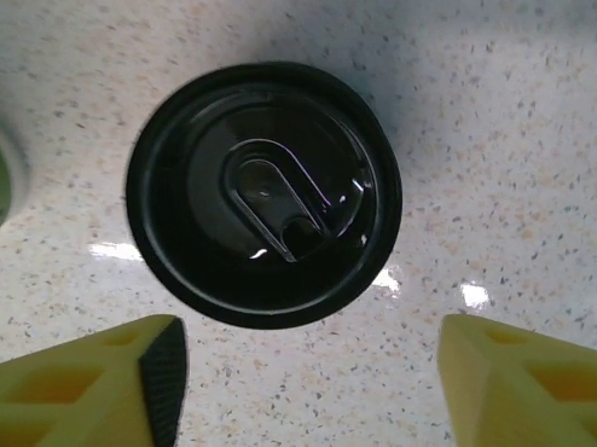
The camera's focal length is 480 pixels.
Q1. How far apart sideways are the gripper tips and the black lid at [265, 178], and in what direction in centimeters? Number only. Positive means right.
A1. -1.6

